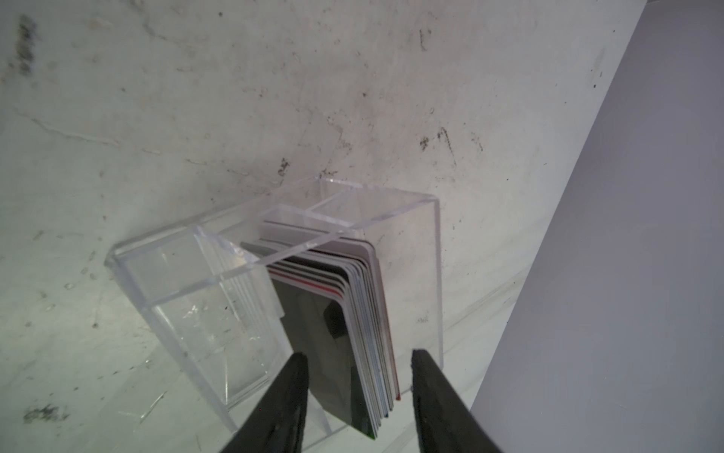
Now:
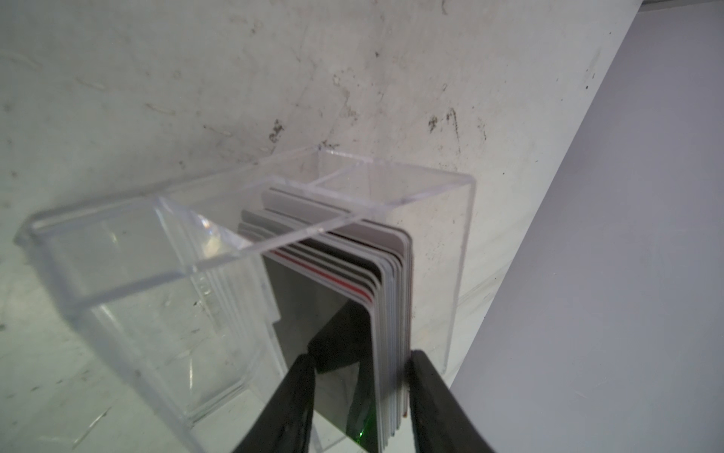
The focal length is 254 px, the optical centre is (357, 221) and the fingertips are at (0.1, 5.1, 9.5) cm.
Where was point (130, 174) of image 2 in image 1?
[177, 210]
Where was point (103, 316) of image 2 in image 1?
[160, 317]
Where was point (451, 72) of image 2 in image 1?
[437, 96]
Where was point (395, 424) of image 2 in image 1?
[387, 406]
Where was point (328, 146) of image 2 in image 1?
[327, 174]
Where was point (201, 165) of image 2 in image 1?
[227, 199]
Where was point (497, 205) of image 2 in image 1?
[504, 210]
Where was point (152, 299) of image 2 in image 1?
[194, 305]
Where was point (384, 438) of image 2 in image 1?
[377, 419]
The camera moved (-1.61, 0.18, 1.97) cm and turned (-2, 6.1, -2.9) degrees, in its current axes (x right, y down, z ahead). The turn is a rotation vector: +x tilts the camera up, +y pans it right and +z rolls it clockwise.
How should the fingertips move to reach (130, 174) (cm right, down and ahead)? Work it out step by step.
In image 1: (177, 210)
Lens distortion: small, but non-square pixels can throw off triangulation
Estimated depth ≈ 8.0 cm
Right of the camera = (x - centre x) × depth / focal length = (130 - 357) × 8.0 / 254 = -7.1 cm
Down from the camera = (y - centre y) × depth / focal length = (174 - 221) × 8.0 / 254 = -1.5 cm
From the fingertips = (right, down, depth) - fingertips = (-7.1, -1.5, 8.0) - (0.1, 5.1, 9.5) = (-7.2, -6.6, -1.5) cm
Between the fingers? no
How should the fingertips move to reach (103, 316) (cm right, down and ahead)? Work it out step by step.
In image 1: (160, 317)
Lens distortion: small, but non-square pixels can throw off triangulation
Estimated depth ≈ 8.9 cm
Right of the camera ≈ -8.9 cm
Down from the camera ≈ 3.1 cm
From the fingertips = (right, down, depth) - fingertips = (-8.9, 3.1, 8.9) - (0.1, 5.1, 9.5) = (-9.0, -2.0, -0.6) cm
Between the fingers? no
